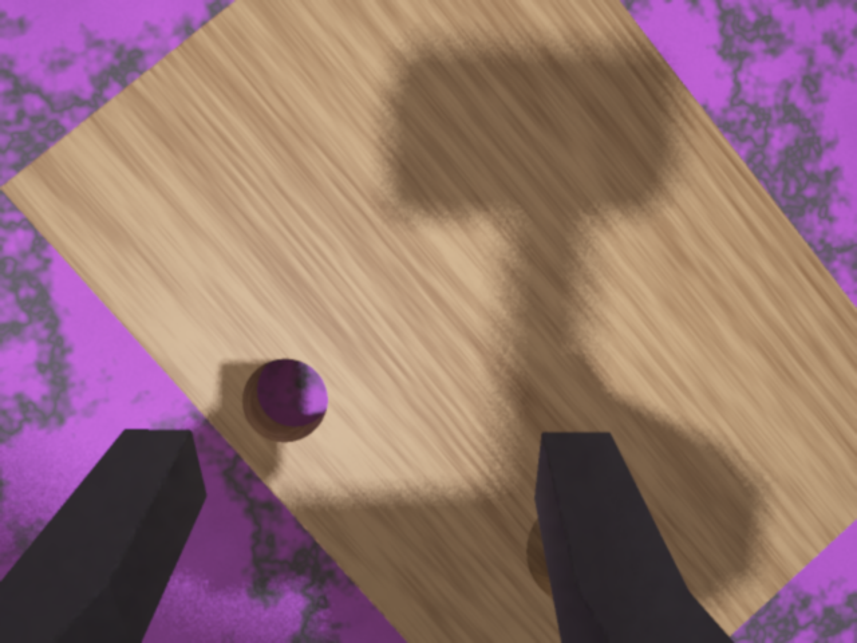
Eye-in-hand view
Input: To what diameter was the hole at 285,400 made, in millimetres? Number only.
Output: 17
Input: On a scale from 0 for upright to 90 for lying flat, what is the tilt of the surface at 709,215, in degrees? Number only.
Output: 90
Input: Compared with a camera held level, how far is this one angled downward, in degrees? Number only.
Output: 84
